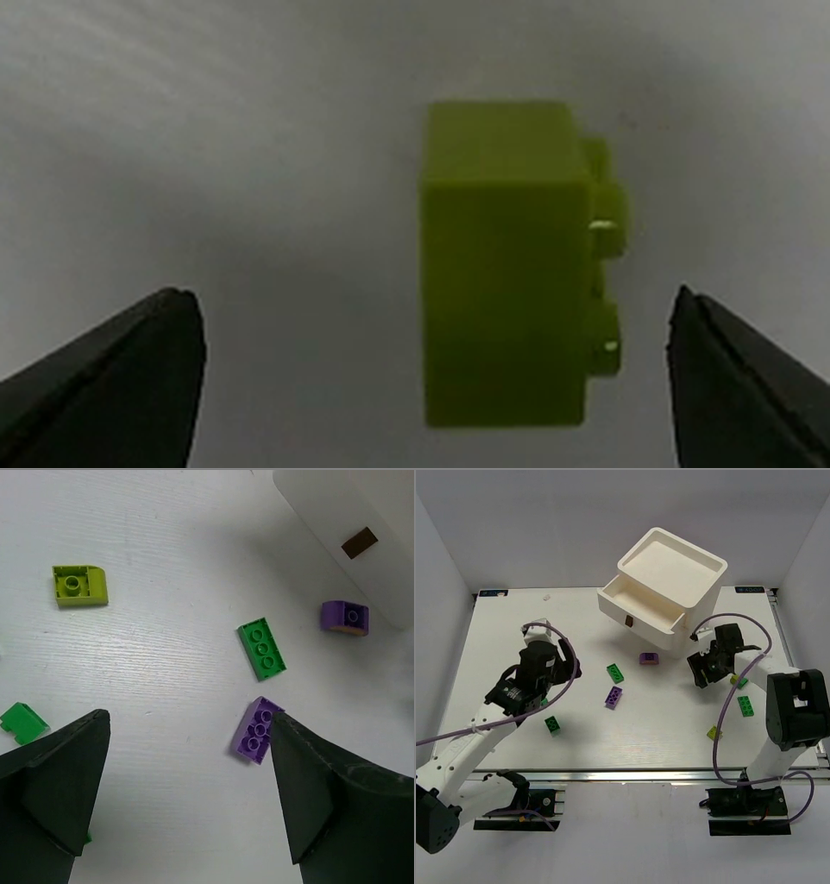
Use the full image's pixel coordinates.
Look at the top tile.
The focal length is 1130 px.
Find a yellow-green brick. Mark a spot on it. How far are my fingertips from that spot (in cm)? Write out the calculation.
Where the fingertips would meet: at (432, 320), depth ≈ 14.9 cm
Yellow-green brick: at (513, 264), depth ≈ 12.5 cm
Ahead = object depth − fingertip depth = 12.5 − 14.9 = -2.4 cm
Right of the fingertips ≈ 1.0 cm
Down from the fingertips ≈ -0.9 cm
Total distance = √(ahead² + right² + down²) = √((-2.4)² + 1.0² + (-0.9)²) = 2.8 cm
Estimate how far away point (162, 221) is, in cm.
15.6
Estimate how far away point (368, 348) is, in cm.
16.4
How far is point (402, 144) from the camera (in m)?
0.15
